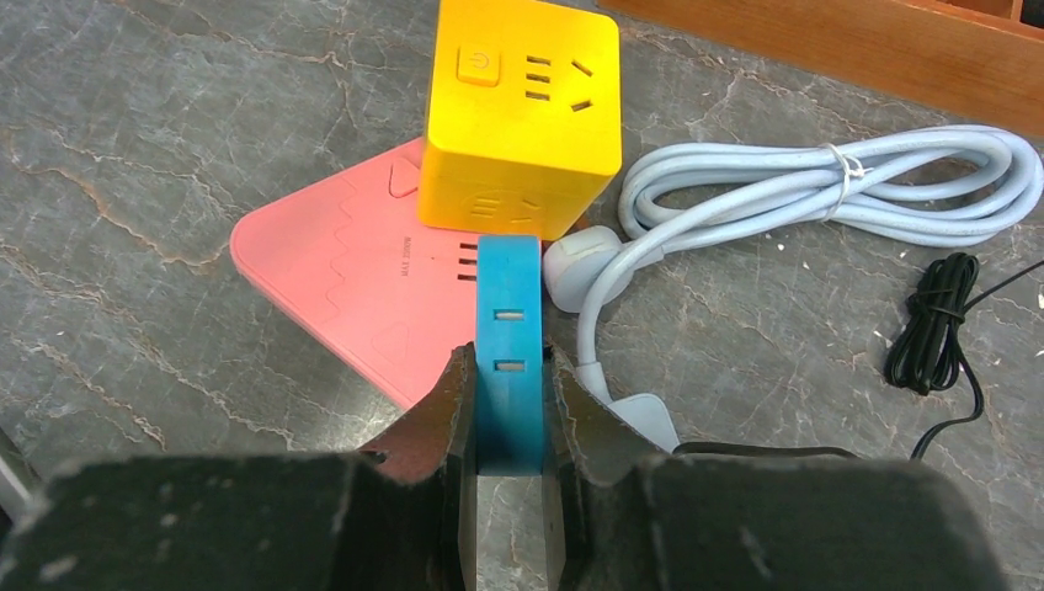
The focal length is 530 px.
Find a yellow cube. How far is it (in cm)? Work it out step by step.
Pixel: (523, 150)
Edges: (429, 107), (620, 129)
Span in the image = sqrt((620 - 429)**2 + (129 - 107)**2) = 192 px
Actual span ~ 5.8 cm
Depth = focal length * actual span / span in the image = 530 * 5.8 / 192 = 16.0 cm
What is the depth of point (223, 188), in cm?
25.2
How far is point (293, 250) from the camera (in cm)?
19.3
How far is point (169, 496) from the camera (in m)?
0.033
